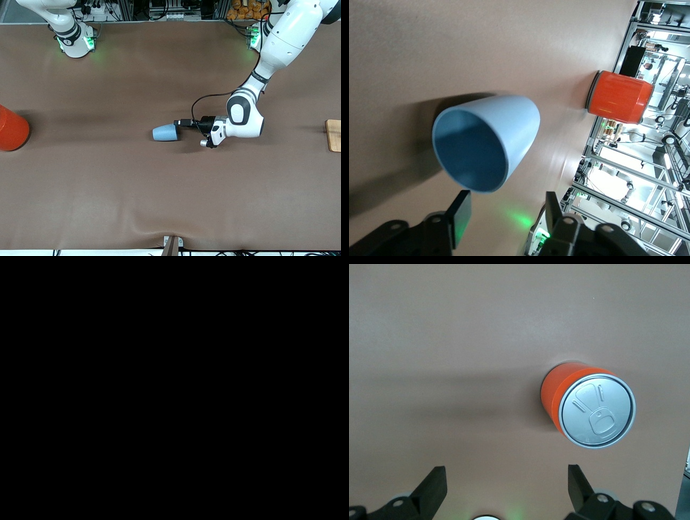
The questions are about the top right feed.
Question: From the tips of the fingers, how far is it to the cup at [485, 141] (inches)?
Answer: 3.3in.

